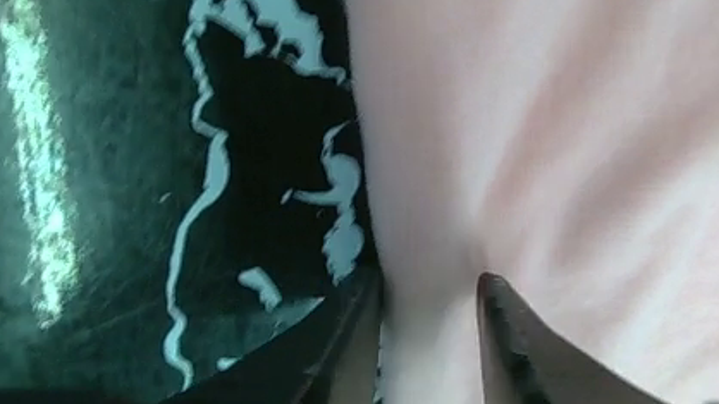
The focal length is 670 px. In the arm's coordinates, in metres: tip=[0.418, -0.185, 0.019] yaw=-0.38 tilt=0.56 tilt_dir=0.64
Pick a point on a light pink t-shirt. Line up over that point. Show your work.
Light pink t-shirt: pixel (668, 21)
Where the gripper would land: (422, 282)
Offset right in the image ≈ 0.055 m
Offset up in the image ≈ 0.057 m
Image right, in the arm's axes = (cos(yaw), sin(yaw)) = (cos(-0.38), sin(-0.38)) = (0.929, -0.371)
Image up, in the arm's axes = (-sin(yaw), cos(yaw)) = (0.371, 0.929)
Move = offset right · image right + offset up · image up = 0.055 · (0.929, -0.371) + 0.057 · (0.371, 0.929) = (0.072, 0.033) m
Goal = tip + move = (0.418, -0.185) + (0.072, 0.033) = (0.490, -0.152) m
Length of the move = √(0.072² + 0.033²) = 0.079 m
Lined up before moving (within 0.02 m)? 0.079 ≥ 0.02, so no
